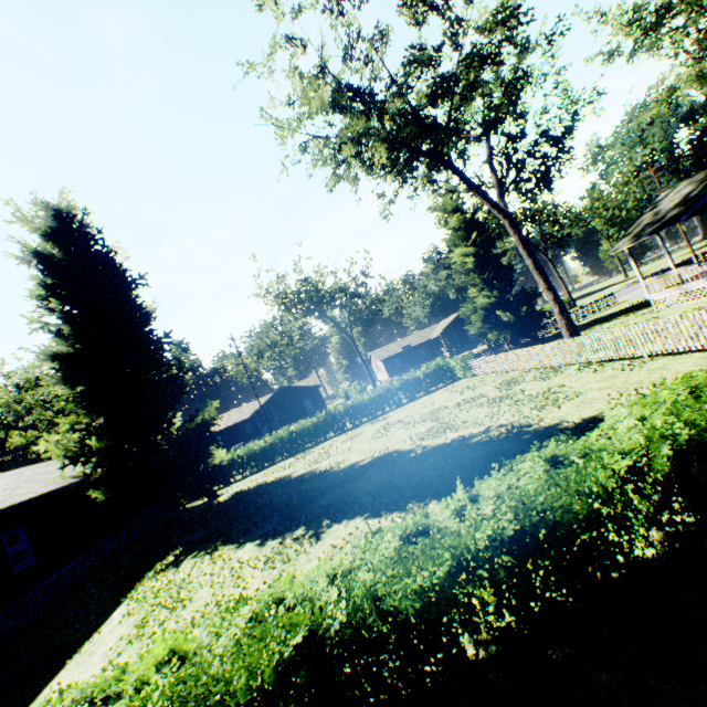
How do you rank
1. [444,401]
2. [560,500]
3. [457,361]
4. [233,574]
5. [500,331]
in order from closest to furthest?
[560,500], [233,574], [444,401], [457,361], [500,331]

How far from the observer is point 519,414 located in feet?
43.0

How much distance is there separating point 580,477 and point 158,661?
5.37 meters

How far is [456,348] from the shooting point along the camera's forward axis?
6044 cm

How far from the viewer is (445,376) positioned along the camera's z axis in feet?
99.3

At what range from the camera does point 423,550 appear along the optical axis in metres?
3.81

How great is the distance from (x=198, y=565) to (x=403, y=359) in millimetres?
54628

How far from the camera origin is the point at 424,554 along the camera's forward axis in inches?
156

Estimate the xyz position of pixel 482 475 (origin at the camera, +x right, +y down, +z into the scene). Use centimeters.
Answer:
(345, 328, 948)

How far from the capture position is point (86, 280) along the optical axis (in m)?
19.6

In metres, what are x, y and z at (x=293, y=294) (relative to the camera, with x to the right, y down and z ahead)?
(-8.28, -8.13, 48.62)

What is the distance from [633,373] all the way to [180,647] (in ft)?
47.9

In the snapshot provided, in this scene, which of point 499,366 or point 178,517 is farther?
point 499,366

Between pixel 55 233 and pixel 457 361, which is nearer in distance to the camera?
pixel 55 233

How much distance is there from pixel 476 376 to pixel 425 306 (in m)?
53.1

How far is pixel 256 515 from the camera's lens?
15.1 metres

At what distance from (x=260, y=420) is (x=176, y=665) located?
181 ft

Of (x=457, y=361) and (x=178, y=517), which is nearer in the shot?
(x=178, y=517)

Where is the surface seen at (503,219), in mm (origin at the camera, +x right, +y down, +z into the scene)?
(8118, -7279, 19172)

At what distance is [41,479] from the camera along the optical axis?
57.8 feet

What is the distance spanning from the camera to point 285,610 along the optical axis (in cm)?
421

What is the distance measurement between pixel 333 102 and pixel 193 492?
22.0 metres

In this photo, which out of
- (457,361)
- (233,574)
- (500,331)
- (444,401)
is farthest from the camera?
(500,331)
